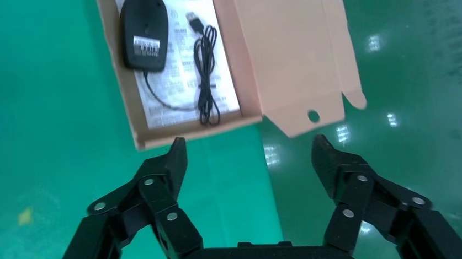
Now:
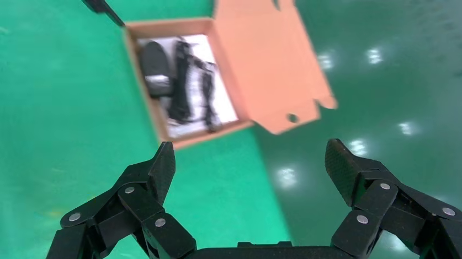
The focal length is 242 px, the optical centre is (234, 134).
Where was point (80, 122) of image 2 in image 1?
out of view
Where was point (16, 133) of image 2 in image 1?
out of view
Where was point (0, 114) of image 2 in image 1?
out of view
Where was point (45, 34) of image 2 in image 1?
out of view
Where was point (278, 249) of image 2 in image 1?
on the gripper
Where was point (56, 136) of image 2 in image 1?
out of view
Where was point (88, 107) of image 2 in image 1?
out of view
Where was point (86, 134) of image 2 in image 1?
out of view
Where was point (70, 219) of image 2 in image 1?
on the gripper
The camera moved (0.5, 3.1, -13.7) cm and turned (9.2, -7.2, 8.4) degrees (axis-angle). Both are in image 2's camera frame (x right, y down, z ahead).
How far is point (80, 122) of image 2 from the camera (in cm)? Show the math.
Match in image 1: out of view, so can't triangulate
Depth ≈ 40.1 cm
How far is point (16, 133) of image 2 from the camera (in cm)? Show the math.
Match in image 1: out of view, so can't triangulate
Depth ≈ 36.3 cm
